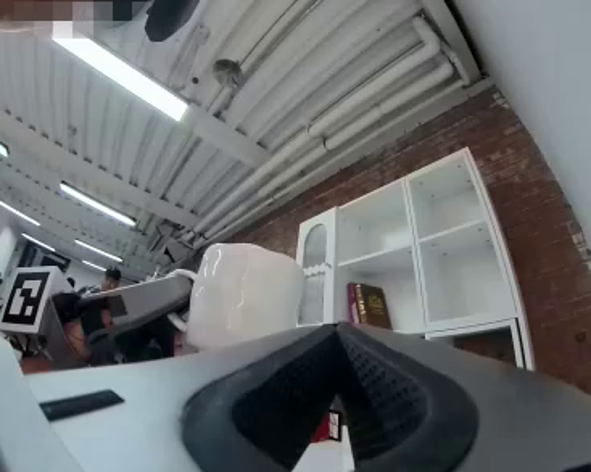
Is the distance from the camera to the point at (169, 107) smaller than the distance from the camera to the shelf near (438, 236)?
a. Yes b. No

b

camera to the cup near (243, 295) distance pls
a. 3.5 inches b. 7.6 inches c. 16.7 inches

b

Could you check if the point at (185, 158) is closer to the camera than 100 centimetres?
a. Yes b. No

b

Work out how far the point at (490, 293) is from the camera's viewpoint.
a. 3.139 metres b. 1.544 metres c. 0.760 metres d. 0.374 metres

c

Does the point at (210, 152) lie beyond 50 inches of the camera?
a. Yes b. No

a

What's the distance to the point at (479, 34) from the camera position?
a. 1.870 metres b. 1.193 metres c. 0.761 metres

c

